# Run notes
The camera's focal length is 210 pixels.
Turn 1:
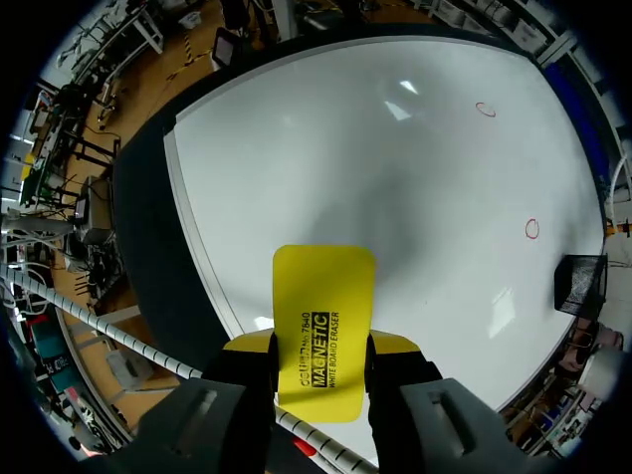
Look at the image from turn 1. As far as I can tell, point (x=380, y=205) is 168 millimetres from the camera.
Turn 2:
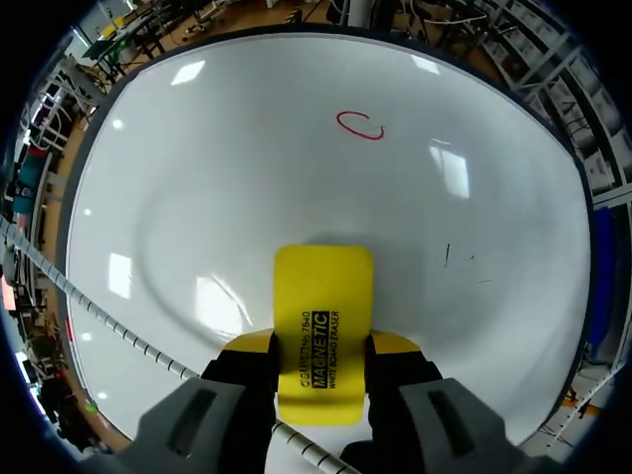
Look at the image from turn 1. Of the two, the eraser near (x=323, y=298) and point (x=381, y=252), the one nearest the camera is the eraser near (x=323, y=298).
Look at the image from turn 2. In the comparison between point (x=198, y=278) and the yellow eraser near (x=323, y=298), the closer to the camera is the yellow eraser near (x=323, y=298).
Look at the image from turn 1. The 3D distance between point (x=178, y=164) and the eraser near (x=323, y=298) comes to 208 millimetres.
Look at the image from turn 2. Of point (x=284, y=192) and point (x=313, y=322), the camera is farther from point (x=284, y=192).
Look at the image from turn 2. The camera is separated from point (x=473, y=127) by 141 millimetres.
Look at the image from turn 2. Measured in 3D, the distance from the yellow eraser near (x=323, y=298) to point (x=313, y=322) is 12 millimetres.
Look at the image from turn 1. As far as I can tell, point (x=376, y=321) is 163 millimetres from the camera.
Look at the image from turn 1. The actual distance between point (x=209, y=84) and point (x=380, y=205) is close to 257 millimetres.
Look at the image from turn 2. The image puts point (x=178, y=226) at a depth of 132 millimetres.
